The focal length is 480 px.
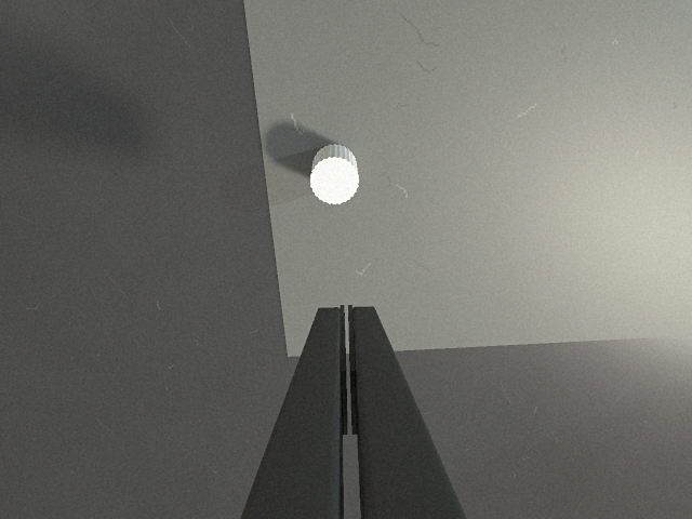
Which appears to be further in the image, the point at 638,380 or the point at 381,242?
the point at 638,380

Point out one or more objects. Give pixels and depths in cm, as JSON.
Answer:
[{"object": "cap", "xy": [334, 174], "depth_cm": 15.6}]

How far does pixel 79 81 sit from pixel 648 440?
0.289 m

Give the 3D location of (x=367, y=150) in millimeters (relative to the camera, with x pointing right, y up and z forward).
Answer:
(8, 39, 172)

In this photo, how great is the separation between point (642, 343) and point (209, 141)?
19.9cm

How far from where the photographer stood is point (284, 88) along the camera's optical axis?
16.3 cm

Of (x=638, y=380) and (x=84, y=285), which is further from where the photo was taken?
(x=638, y=380)

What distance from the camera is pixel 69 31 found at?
155 mm

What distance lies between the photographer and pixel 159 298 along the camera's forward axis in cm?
19.7

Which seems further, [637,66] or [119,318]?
[119,318]

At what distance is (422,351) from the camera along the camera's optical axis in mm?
211

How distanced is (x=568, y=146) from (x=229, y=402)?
0.579 feet

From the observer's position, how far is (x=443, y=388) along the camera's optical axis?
0.220 metres

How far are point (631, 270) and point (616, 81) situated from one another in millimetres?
76

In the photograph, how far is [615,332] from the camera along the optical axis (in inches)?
8.18

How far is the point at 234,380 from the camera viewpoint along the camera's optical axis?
0.706 ft

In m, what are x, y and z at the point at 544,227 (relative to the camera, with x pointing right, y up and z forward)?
(0.077, 0.012, 0.186)

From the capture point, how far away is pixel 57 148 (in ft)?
0.559
